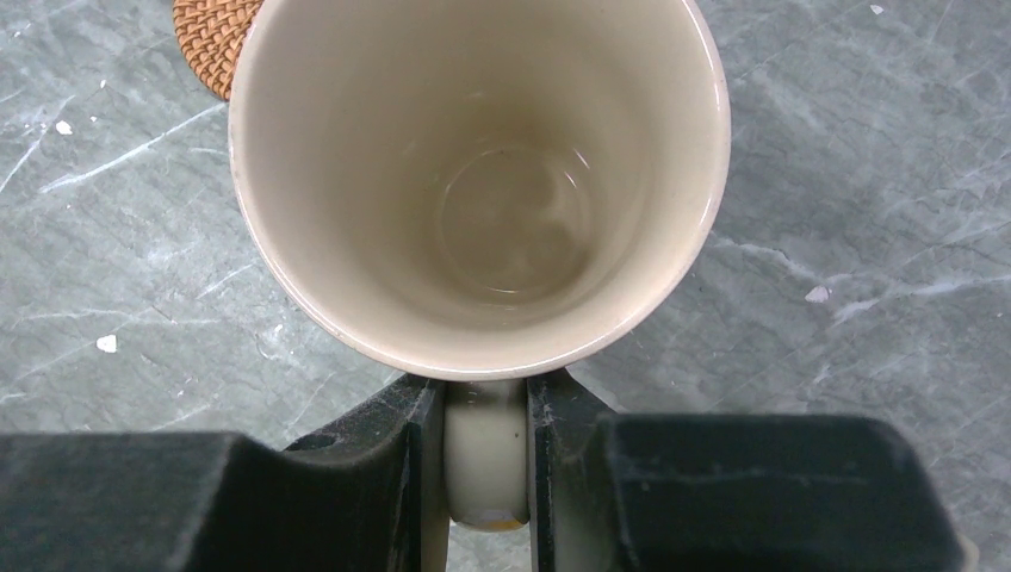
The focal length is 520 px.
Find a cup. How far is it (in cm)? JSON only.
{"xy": [478, 143], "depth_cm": 19.8}
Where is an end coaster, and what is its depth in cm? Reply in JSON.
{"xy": [216, 53], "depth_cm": 24.1}
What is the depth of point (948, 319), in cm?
23.3
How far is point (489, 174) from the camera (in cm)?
21.1
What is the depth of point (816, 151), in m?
0.236
